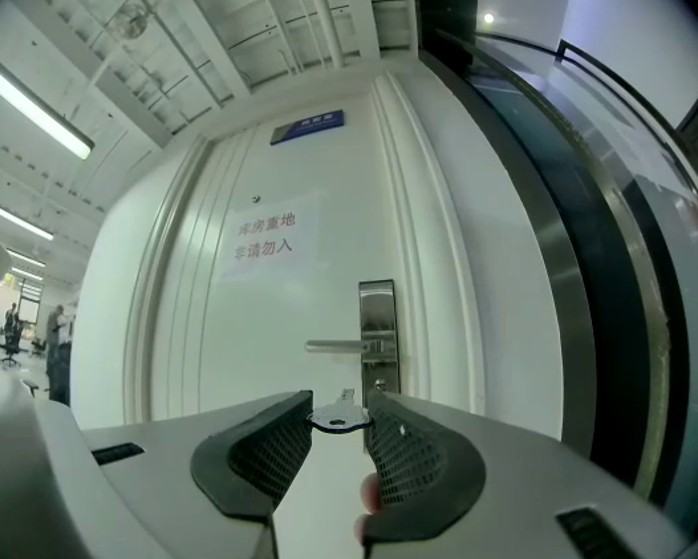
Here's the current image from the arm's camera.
Operator: how far apart the point at (313, 363) and the lock plate at pixel (378, 336)
[mm] Answer in JSON.
Robot: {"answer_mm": 137}
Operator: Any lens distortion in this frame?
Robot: Yes, it's a strong fisheye view, with straight edges like the door frame and right-hand panels visibly bowed.
Operator: What's the front-to-back distance from the lock plate at pixel (378, 336) to the point at (271, 254), relative to the camera? [mm] Answer in JSON.
Robot: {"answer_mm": 127}
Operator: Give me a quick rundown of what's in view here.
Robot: A gripper with dark, textured fingertips is in front of a closed white door with a metal lever handle, a blue sign and a paper notice in red Chinese characters. Dark framed glass panels run along the right, and an office-like area with people and strip lights is visible at the far left. Exposed beams and pipes cross the white ceiling.
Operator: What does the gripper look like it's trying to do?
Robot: It looks like it's bringing a key up to the door lock, probably to unlock it.
Operator: Compute the depth of the point at (255, 355) in camera coordinates. [mm] Answer in JSON.
Robot: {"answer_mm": 395}
